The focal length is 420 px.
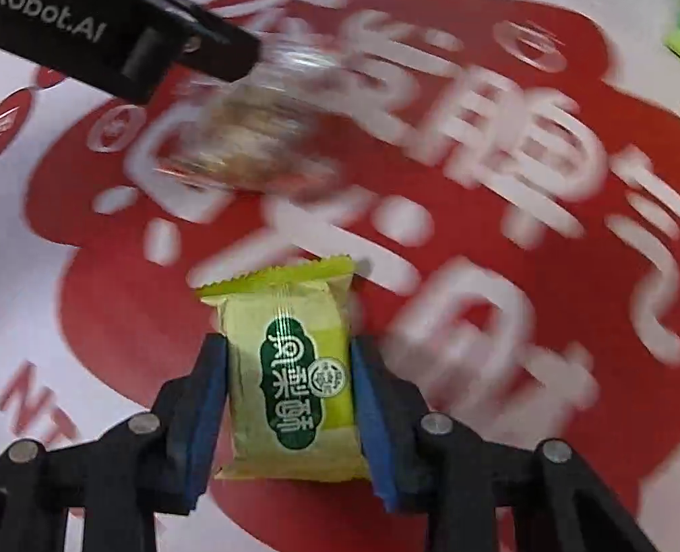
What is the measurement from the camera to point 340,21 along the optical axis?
18.9 cm

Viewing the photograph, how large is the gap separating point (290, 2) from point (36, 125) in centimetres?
17.0

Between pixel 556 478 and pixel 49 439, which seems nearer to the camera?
pixel 556 478

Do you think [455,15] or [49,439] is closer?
[49,439]

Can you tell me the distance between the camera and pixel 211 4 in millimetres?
203

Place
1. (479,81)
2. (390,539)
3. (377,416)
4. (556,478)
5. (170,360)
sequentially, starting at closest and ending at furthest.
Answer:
(556,478) < (377,416) < (390,539) < (170,360) < (479,81)

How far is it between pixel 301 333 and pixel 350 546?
79 mm

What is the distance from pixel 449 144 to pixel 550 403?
110 mm

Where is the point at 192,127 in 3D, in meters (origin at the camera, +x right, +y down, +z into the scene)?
(-0.056, -0.057, 0.144)

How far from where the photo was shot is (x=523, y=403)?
13.2 cm

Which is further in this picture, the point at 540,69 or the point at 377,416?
the point at 540,69

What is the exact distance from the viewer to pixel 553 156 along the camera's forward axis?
0.523ft

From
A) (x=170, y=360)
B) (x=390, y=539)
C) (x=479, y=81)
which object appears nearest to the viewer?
(x=390, y=539)

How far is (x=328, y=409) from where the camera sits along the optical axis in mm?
107

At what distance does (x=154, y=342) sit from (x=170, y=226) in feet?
0.157

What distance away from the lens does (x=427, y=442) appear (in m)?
0.077

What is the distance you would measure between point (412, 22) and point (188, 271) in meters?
0.169

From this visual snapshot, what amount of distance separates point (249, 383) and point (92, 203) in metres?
0.121

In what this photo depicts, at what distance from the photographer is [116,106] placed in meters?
0.181

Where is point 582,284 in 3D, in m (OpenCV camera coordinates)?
(0.096, 0.006, 0.142)

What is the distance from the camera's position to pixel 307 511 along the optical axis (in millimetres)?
124

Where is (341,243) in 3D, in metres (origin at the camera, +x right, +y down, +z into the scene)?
(0.001, -0.012, 0.152)

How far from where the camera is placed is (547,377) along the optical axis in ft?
0.438
